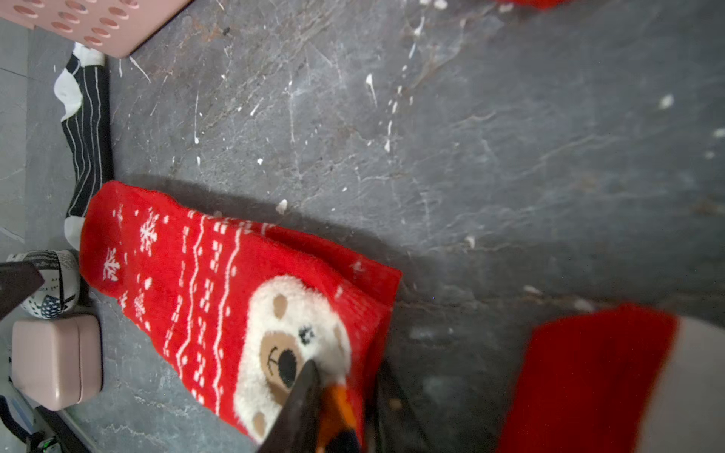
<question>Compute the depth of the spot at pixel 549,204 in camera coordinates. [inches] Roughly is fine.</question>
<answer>about 3 inches</answer>
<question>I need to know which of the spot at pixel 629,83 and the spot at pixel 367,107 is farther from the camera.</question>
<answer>the spot at pixel 367,107</answer>
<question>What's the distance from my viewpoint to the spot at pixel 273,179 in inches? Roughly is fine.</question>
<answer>about 5 inches</answer>
